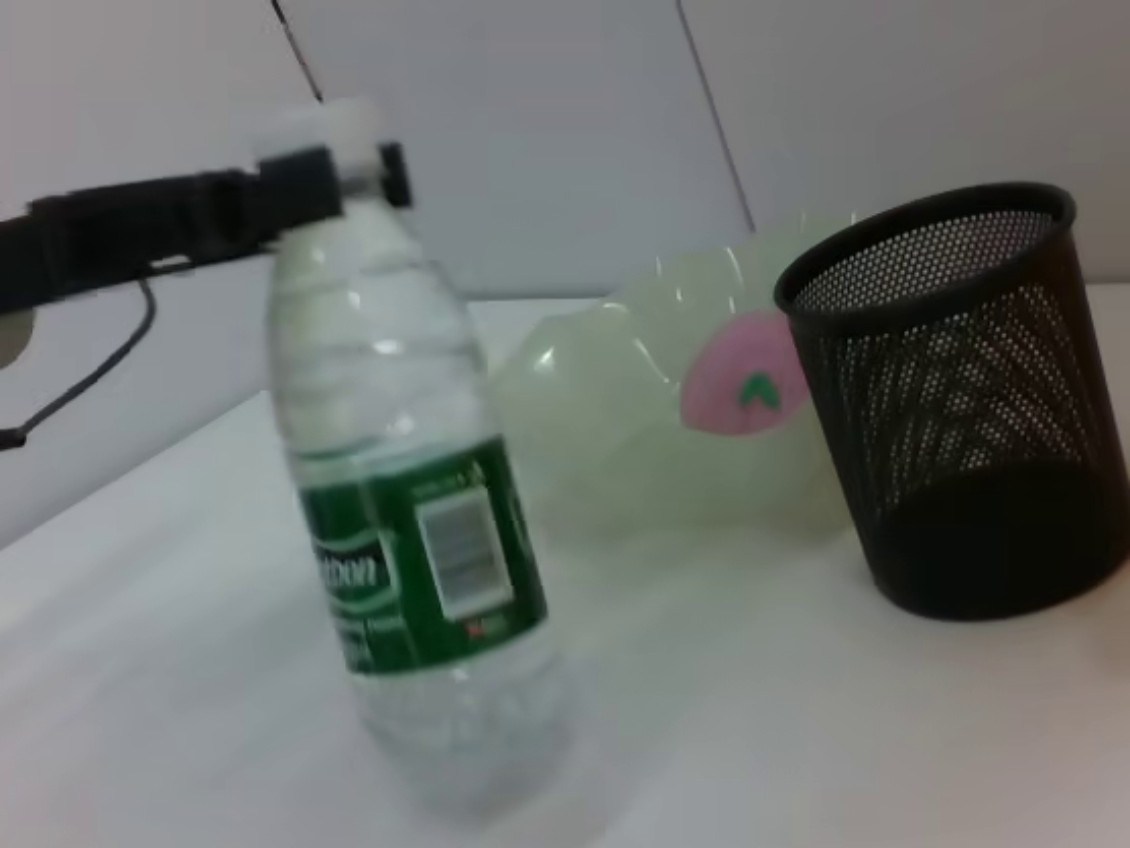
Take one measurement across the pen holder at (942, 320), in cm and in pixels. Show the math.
Physical size ~ 12.8 cm
Edges: (916, 203), (998, 616)
Size in pixels = sqrt((998 - 916)**2 + (616 - 203)**2) = 421 px
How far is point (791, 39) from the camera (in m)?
0.580
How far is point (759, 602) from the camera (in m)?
0.421
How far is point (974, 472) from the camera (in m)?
0.345
